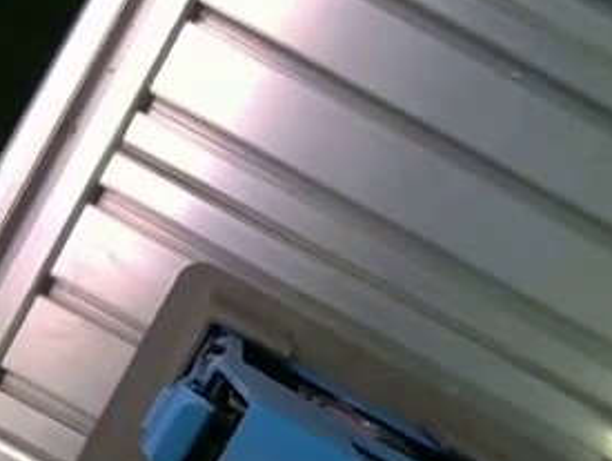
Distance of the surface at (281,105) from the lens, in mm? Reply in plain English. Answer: Relative to the camera, the surface at (281,105) sits at a depth of 337 mm.
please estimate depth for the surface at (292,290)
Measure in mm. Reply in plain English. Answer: From the viewpoint of this photo, the surface at (292,290) is 335 mm away.
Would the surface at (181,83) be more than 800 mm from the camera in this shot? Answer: no
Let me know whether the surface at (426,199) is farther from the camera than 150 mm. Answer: yes
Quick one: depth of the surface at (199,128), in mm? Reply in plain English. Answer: Relative to the camera, the surface at (199,128) sits at a depth of 337 mm.
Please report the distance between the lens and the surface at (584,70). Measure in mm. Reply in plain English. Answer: The photo places the surface at (584,70) at a depth of 342 mm.
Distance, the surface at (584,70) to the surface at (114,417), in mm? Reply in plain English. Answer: Straight-line distance, the surface at (584,70) to the surface at (114,417): 221 mm.
